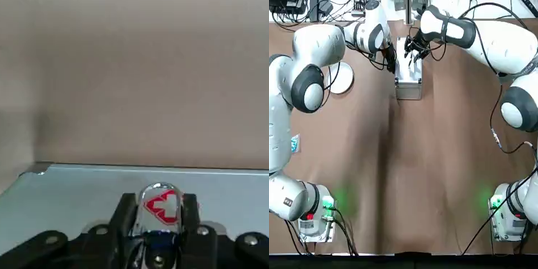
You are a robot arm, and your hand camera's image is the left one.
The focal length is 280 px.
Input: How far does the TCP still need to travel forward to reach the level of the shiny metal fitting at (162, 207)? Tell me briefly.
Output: Close to 12 mm.
